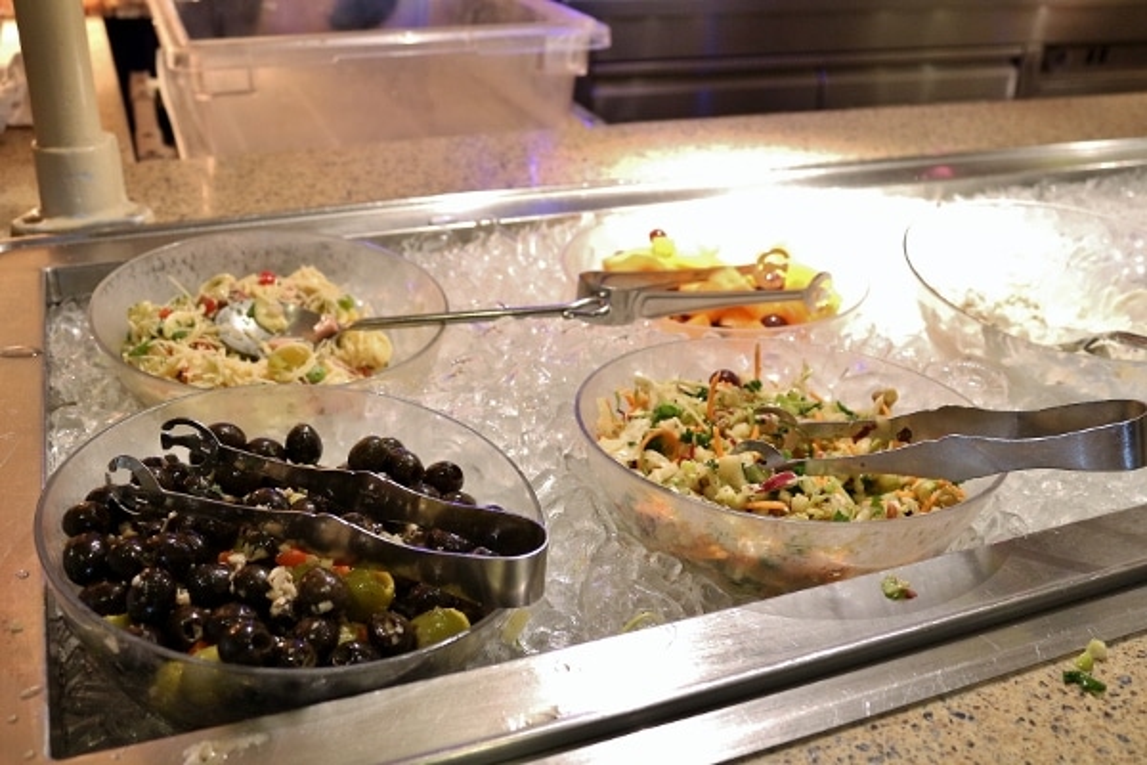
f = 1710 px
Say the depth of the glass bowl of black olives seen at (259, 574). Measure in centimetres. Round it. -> 88
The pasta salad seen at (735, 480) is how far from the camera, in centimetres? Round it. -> 102
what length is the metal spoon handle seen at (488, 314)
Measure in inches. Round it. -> 8
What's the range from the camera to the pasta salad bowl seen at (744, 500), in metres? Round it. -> 1.01
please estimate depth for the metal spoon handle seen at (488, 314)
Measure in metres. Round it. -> 1.21
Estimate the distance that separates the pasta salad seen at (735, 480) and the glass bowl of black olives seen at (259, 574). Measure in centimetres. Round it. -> 30
